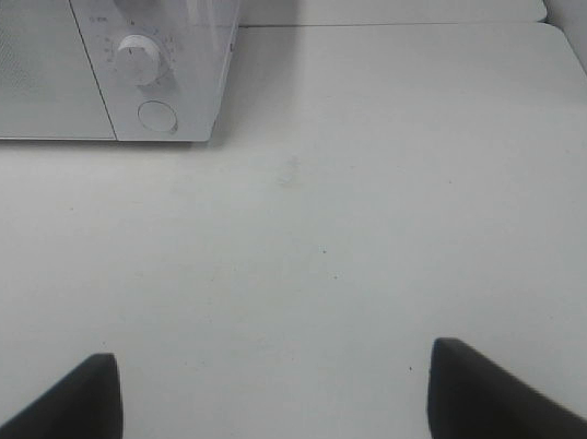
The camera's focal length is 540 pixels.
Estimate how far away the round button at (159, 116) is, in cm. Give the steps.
Actual size ≈ 3.5 cm
Endpoints: (139, 116), (176, 116)
Apparent size = 176 − 139 = 37 px
Depth = focal length × actual size / apparent size = 540 × 3.5 / 37 = 51.1 cm
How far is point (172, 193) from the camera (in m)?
0.508
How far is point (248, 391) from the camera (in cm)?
38.1
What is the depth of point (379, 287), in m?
0.431
